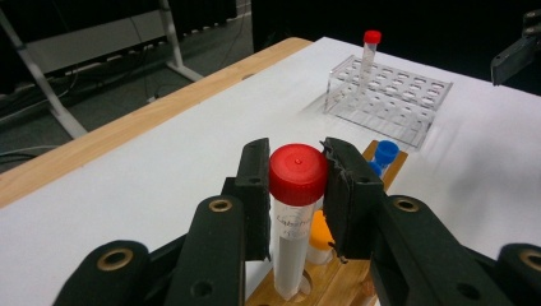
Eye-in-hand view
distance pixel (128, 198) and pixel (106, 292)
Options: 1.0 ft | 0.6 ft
1.0 ft
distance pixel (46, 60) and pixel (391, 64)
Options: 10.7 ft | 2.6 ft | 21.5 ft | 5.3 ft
5.3 ft
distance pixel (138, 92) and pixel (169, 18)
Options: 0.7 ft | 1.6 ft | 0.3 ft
1.6 ft
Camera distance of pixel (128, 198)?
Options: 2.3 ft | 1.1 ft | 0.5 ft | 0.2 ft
1.1 ft
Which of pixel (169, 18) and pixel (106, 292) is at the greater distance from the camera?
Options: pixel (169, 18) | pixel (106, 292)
pixel (169, 18)
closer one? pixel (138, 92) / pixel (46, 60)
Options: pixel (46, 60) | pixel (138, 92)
pixel (46, 60)
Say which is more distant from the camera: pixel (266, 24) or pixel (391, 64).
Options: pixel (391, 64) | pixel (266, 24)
pixel (266, 24)
